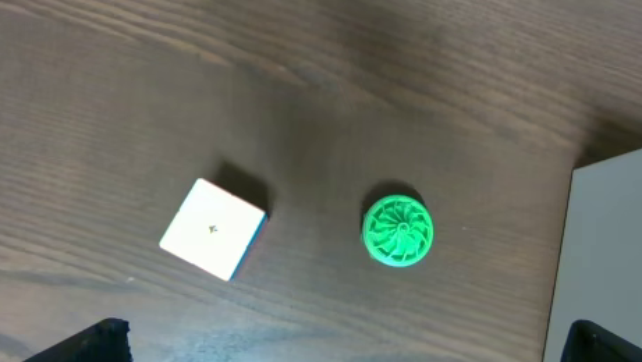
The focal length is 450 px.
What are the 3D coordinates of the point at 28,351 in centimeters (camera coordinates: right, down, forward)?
(-20.2, 11.8, 31.7)

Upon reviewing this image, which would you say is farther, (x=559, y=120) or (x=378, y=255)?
(x=559, y=120)

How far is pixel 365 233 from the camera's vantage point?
0.326 m

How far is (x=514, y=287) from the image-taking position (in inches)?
13.82

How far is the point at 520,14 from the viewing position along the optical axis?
393 mm

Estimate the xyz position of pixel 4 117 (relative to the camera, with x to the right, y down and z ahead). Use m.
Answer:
(-0.235, -0.047, 0.344)

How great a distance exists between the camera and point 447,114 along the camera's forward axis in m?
0.371

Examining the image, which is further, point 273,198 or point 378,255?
point 273,198

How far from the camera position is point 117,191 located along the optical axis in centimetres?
34.1

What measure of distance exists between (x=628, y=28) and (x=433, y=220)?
0.858ft

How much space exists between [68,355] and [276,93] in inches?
11.88

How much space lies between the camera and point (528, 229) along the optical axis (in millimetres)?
360

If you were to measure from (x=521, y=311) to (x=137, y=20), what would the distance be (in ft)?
1.254

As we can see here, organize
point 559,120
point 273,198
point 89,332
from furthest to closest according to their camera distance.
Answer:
point 559,120
point 273,198
point 89,332

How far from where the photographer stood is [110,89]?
0.354m

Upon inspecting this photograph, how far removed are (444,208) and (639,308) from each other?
14.5 cm

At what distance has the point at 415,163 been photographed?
1.188 ft

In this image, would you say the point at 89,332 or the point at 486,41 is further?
the point at 486,41

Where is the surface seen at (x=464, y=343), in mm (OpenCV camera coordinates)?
(110, 125, 341)

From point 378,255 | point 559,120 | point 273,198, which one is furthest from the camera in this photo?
point 559,120

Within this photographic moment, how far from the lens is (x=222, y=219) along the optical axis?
0.960ft

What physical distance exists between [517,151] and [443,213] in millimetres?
85

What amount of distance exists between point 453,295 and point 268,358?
0.148m
